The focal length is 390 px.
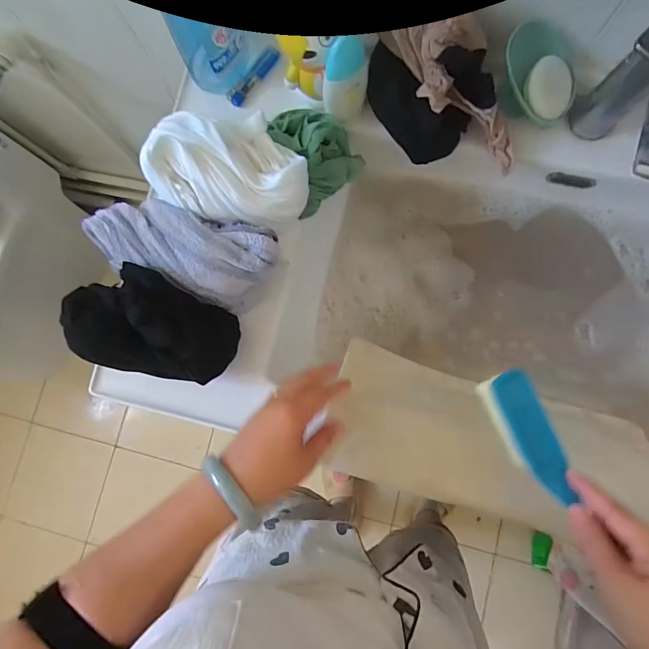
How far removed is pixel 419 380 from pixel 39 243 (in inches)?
43.31

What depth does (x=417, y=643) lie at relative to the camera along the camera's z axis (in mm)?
272

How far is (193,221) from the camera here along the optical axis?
375 millimetres

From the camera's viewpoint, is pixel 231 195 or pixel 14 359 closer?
pixel 231 195

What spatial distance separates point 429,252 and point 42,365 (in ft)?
4.26

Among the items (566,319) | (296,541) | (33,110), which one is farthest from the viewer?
(33,110)

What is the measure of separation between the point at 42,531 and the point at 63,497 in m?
0.11

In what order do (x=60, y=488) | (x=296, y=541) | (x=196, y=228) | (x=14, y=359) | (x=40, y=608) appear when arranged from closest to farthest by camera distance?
(x=40, y=608)
(x=196, y=228)
(x=296, y=541)
(x=14, y=359)
(x=60, y=488)

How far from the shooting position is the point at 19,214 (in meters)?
0.97

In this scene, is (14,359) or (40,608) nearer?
(40,608)

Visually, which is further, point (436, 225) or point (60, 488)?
point (60, 488)

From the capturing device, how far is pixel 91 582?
25.1 centimetres

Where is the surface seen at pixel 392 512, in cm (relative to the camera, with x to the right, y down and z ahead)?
(19.9, 55.2, 115.4)

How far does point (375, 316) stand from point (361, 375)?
0.09 metres

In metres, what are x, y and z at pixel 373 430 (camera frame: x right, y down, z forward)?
(0.055, 0.120, 0.441)

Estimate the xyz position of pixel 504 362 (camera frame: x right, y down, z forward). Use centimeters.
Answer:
(22.9, 4.8, 49.9)

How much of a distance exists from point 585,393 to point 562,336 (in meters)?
0.08

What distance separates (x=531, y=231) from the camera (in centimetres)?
50.7

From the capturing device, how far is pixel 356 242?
0.52m

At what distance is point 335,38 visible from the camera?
1.241ft

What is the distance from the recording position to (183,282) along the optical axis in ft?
1.27

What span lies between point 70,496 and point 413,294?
1.48 metres

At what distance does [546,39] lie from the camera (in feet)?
1.37
